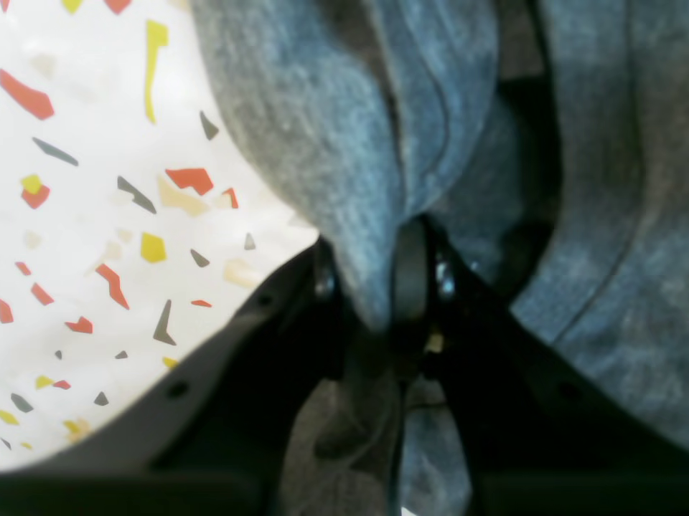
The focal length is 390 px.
The surface at (82,375) to the surface at (344,91), how far, in cm?
Taking depth into account, the surface at (82,375) and the surface at (344,91) are 21.1 centimeters apart.

What distance separates the surface at (6,121) from the camera, in cm?
The surface at (6,121) has a depth from the camera of 15.9 centimeters.

delta depth the surface at (92,208) vs the surface at (307,292), in cm?
How much farther the surface at (92,208) is than the surface at (307,292) from the camera: 7.6 centimeters.

How much more remote from the camera is the surface at (82,375) than the surface at (344,91), in cm?
The front-to-back separation from the surface at (344,91) back to the surface at (82,375) is 12.9 centimeters.

Compute the depth of the surface at (128,247) in camera coordinates. I need it in cm.
Relative to the camera, the surface at (128,247) sits at a depth of 17.0 centimeters.

What is the depth value of the surface at (225,314), in cm?
From where the picture was taken, the surface at (225,314) is about 17.2 centimeters away.

